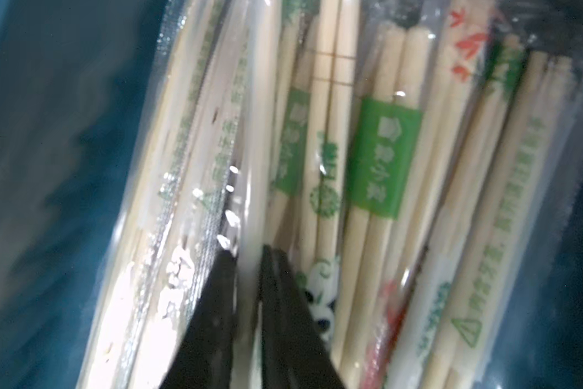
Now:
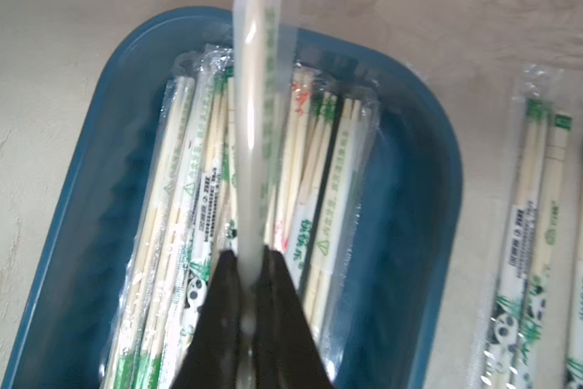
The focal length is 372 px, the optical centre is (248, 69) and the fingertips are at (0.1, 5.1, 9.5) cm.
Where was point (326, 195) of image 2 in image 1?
[481, 238]
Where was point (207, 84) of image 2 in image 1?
out of view
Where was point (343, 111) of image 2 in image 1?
[531, 79]
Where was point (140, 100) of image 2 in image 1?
[115, 11]
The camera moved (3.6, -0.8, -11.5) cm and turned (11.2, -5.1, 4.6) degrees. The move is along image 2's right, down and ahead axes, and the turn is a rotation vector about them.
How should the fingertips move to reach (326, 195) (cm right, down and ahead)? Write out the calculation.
In image 1: (481, 238)
Lens distortion: small
Without the rotation = (481, 238) rotated by (-11.2, 5.1, -4.6) degrees = (581, 326)
Shift in x = 581 - 326 = 255 px
Pixels from centre = 581 - 248 = 333 px
Depth = (focal length * move right - pixels from centre * move ahead) / shift = (372 * 3.6 - 333 * (-11.5)) / 255 = (1339.2 - (-3829.5)) / 255 = 5168.7 / 255 = 20.3 cm
Right of the camera ≈ 4.2 cm
Down from the camera ≈ 6.4 cm
Offset = (right, down, depth) - fingertips = (4.2, 6.4, 20.3) - (0.1, 5.1, 9.5) = (4.1, 1.3, 10.8) cm
Between the fingers? no
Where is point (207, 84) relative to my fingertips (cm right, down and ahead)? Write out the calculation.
In image 1: out of view, so can't triangulate
Depth by eye ≈ 22.0 cm
Right of the camera = (x - centre x) * depth / focal length = (207 - 248) * 22.0 / 372 = -2.4 cm
Down from the camera = (y - centre y) * depth / focal length = (84 - 69) * 22.0 / 372 = 0.9 cm
Offset = (right, down, depth) - fingertips = (-2.4, 0.9, 22.0) - (0.1, 5.1, 9.5) = (-2.5, -4.2, 12.5) cm
Between the fingers? no
